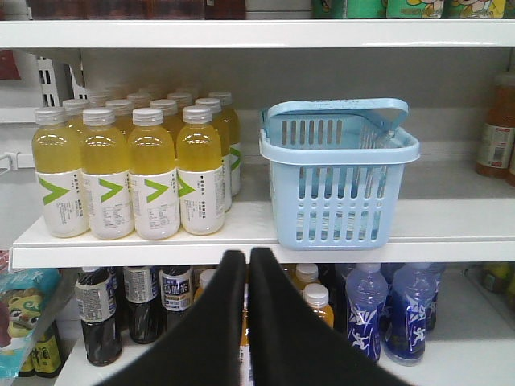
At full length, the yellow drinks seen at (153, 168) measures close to 7.3 in.
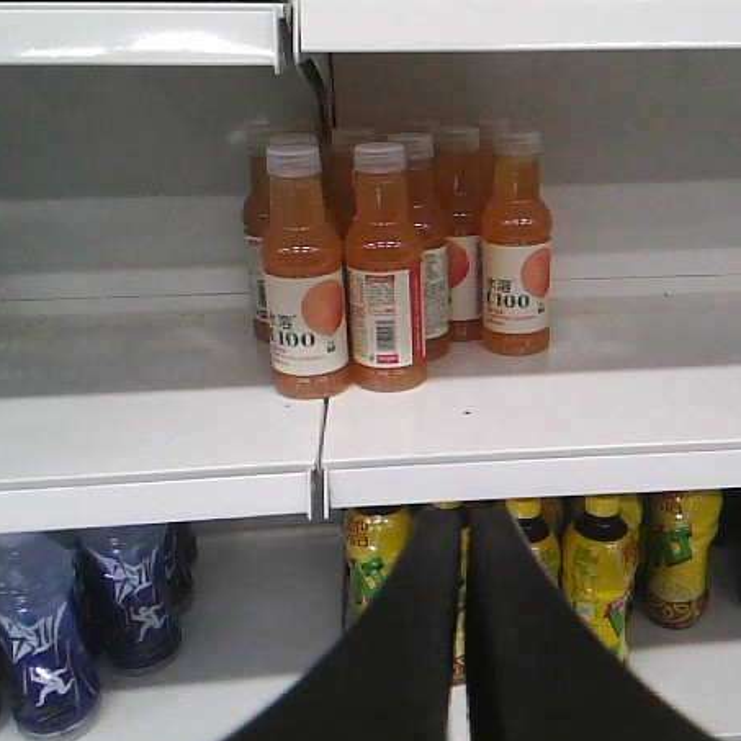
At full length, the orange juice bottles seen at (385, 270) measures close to 7.8 in.
